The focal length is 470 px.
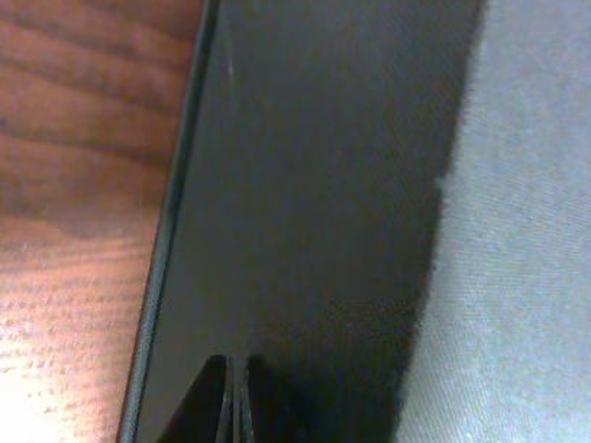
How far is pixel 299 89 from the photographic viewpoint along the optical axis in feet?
0.352

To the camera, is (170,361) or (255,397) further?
(170,361)

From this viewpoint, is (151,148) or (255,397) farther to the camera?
(151,148)

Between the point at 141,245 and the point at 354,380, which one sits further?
the point at 141,245

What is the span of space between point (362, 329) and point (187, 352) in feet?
0.176

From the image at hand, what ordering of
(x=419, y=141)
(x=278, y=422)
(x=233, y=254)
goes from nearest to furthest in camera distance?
(x=278, y=422)
(x=419, y=141)
(x=233, y=254)

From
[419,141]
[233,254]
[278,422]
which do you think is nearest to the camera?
[278,422]

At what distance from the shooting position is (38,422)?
117mm

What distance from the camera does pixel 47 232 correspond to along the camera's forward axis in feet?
0.361

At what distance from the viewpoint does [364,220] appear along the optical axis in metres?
0.091

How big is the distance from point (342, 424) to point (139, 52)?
0.326ft

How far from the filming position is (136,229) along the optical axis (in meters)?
0.127

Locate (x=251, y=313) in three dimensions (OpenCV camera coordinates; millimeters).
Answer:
(-10, 21, 106)

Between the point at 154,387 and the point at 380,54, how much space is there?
4.02 inches

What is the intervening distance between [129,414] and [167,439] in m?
0.085

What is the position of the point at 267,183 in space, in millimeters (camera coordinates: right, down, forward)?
(-7, -9, 111)

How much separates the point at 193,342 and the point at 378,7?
0.288ft

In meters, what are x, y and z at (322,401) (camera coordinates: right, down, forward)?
(0.005, 0.033, 0.088)

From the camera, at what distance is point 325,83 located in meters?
0.102

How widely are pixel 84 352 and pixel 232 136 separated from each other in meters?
0.071

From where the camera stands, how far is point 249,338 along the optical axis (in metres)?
0.105

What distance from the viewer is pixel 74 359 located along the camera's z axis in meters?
0.121

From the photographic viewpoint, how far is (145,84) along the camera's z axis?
121mm
